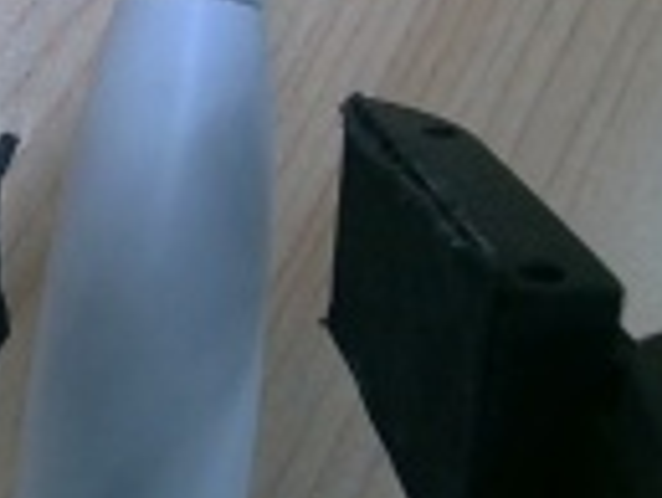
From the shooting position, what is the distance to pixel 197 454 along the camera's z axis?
0.324 ft

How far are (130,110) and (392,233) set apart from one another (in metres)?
0.025

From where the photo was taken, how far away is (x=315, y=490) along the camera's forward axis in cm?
13.9

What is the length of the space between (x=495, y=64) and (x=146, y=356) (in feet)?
0.219

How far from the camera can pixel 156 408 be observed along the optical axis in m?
0.097

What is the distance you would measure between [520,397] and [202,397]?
0.030 metres

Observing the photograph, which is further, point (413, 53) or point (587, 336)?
point (413, 53)

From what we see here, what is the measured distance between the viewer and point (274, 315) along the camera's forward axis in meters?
0.138

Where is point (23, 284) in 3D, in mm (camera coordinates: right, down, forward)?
(-34, 4, 121)

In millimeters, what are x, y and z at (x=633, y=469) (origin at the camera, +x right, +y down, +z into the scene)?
(17, 13, 76)

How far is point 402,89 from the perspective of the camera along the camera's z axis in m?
0.141

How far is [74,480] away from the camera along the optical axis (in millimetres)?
96

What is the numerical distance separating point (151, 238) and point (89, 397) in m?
0.015

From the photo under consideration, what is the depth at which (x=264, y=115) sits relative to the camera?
0.352 feet

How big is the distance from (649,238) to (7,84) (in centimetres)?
8.0

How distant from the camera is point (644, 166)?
14.8cm

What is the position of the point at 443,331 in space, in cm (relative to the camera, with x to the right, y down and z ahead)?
(0.7, 0.6, 8.5)

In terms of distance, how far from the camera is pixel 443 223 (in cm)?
8.4

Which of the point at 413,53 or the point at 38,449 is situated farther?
the point at 413,53

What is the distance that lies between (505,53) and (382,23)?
0.051 ft
